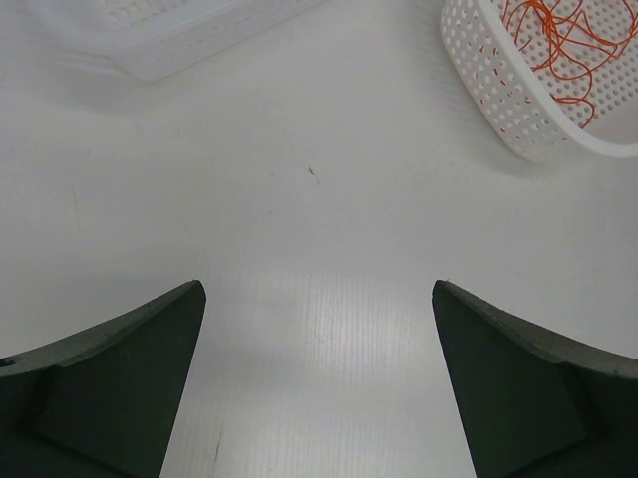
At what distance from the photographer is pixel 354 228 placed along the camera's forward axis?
33.0 cm

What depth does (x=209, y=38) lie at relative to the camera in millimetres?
288

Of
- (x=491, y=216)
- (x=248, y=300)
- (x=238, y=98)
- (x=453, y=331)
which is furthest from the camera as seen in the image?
(x=491, y=216)

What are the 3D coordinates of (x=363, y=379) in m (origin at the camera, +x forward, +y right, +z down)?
(0.312, 0.033, 0.108)

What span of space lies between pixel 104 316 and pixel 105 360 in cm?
22.6

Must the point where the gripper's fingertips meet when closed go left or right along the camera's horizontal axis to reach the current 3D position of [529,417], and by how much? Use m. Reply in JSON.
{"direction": "right", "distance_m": 0.045}

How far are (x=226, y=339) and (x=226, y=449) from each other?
7.9cm

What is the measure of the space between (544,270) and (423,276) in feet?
0.41

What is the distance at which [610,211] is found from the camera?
1.285ft

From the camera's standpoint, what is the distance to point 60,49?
30.2cm

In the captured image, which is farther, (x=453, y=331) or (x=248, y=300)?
(x=248, y=300)

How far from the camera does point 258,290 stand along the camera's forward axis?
1.001 ft

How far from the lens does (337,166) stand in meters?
0.34

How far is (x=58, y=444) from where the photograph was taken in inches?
2.71

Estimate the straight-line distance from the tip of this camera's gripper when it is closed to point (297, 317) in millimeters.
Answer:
165

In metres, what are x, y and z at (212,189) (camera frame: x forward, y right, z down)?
(0.309, -0.086, -0.044)

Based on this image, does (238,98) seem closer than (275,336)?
No

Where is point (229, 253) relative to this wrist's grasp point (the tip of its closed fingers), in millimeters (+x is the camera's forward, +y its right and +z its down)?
(155, -70, -11)

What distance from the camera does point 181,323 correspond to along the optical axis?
0.13 metres

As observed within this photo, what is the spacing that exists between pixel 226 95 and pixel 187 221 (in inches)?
4.40

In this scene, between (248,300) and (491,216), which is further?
(491,216)

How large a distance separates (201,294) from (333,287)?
0.18m

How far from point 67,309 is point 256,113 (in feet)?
0.68

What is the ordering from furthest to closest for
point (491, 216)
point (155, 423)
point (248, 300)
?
point (491, 216) > point (248, 300) > point (155, 423)

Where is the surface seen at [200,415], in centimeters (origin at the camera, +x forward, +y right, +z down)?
(28.3, -8.8, 12.4)

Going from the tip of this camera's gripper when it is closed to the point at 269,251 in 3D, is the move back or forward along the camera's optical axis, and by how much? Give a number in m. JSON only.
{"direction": "forward", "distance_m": 0.162}

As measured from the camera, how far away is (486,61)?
12.59 inches
